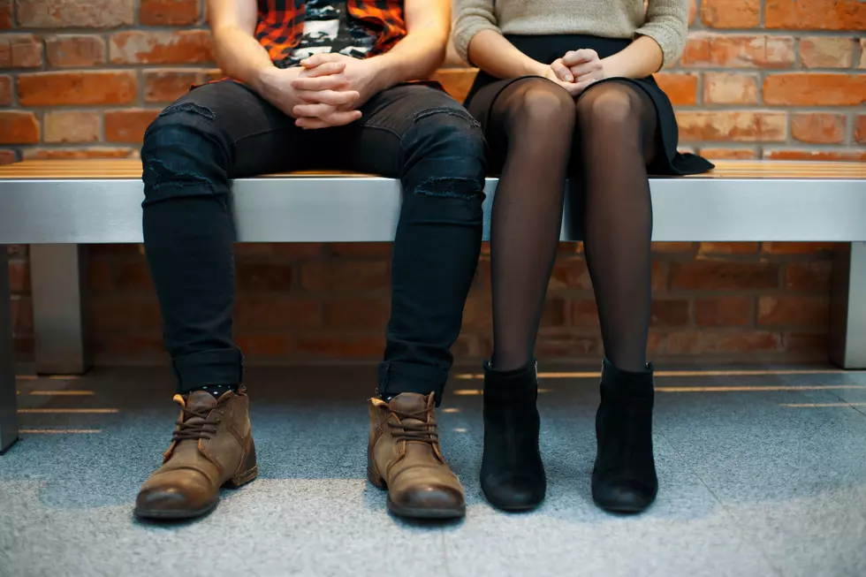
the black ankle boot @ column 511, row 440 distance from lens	1.66 m
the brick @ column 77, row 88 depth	2.32 m
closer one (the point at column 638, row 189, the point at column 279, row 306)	the point at column 638, row 189
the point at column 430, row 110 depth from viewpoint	1.76 m
